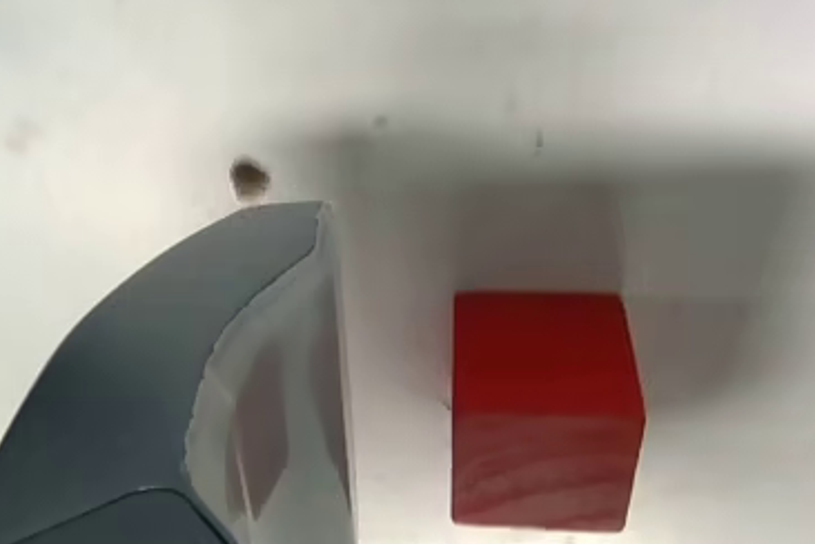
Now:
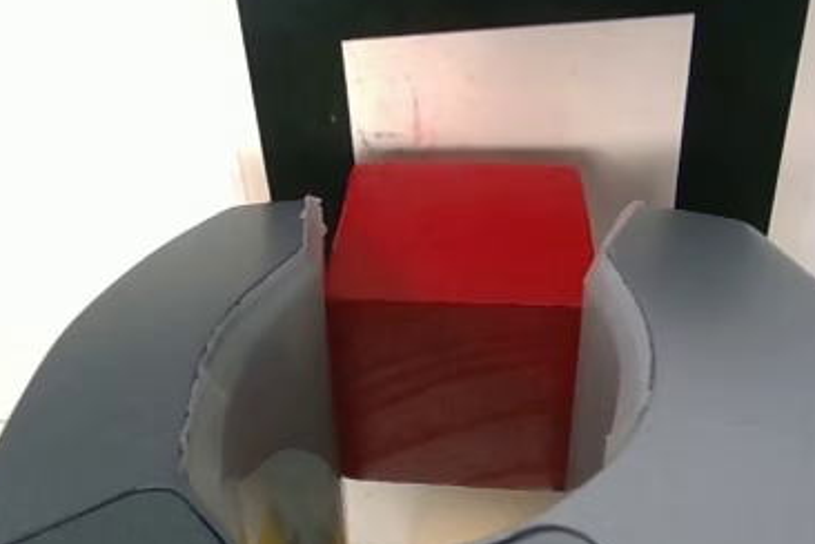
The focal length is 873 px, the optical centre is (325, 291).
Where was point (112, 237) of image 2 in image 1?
out of view
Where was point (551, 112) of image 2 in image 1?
out of view
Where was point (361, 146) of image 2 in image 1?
out of view
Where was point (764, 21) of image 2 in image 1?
out of view
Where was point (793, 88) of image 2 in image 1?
out of view
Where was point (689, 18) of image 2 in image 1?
out of view
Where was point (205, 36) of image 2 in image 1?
out of view
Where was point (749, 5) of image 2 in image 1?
out of view
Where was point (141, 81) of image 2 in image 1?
out of view
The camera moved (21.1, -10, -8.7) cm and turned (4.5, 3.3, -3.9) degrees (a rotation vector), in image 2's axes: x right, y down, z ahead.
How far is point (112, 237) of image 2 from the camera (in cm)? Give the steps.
Match in image 1: out of view, so can't triangulate
Depth ≈ 18.9 cm
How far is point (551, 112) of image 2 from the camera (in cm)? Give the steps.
Match in image 1: out of view, so can't triangulate
Depth ≈ 16.1 cm
